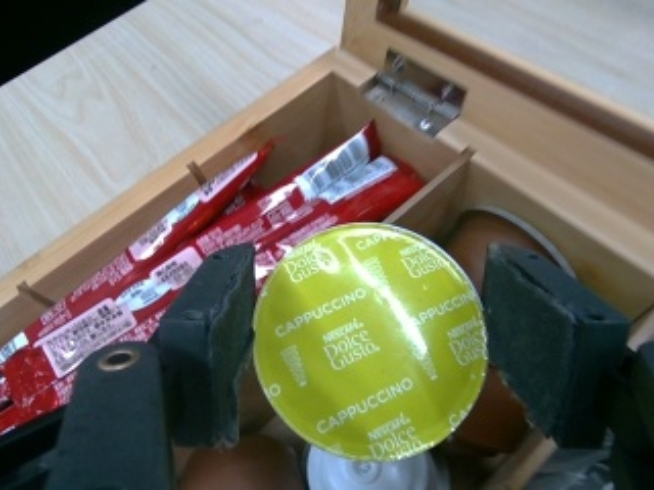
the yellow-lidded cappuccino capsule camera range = 8.5 cm
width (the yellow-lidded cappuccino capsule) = 4.5 cm
